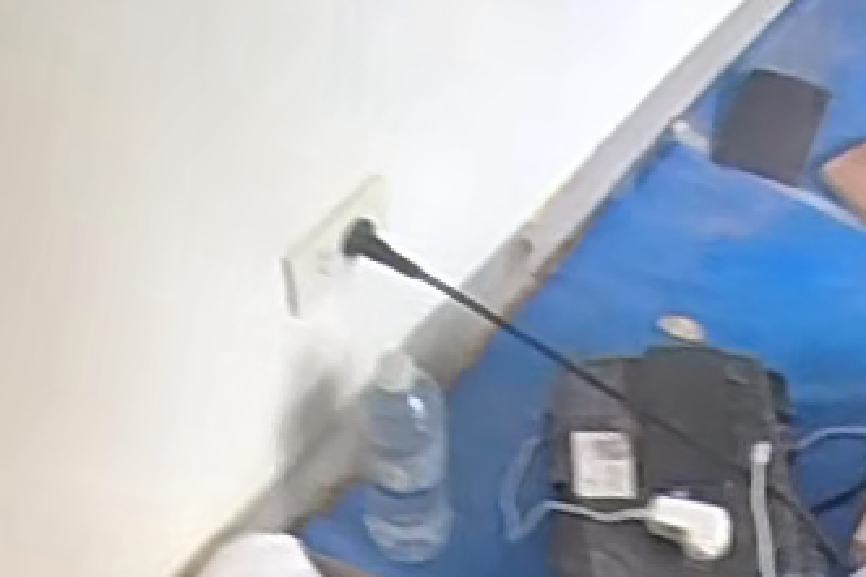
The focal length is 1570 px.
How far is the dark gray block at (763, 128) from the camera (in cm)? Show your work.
Edges: (786, 73), (753, 175)
Real size ≈ 12.4 cm
Apparent size = √((786 - 753)² + (175 - 73)²) = 107 px
Distance = focal length × real size / apparent size = 1570 × 12.4 / 107 = 181.9 cm
